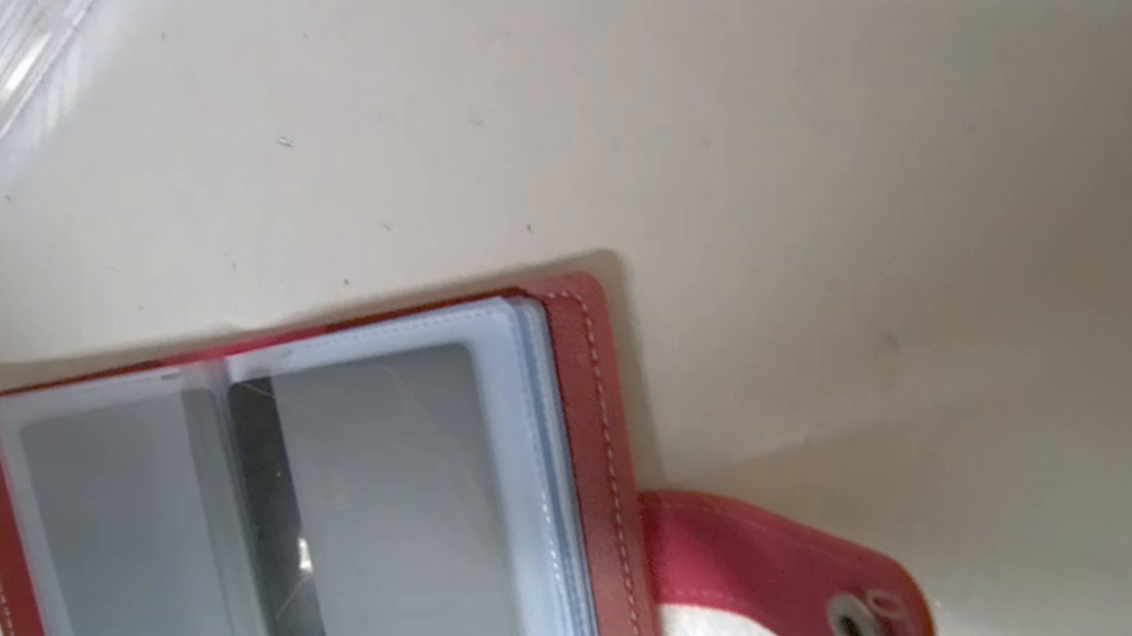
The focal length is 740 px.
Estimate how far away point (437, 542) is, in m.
0.149
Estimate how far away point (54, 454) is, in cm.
16.8
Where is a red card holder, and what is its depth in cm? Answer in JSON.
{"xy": [676, 547], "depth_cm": 13.9}
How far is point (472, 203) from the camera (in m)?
0.139
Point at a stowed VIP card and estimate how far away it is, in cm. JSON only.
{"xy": [361, 442], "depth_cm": 14.8}
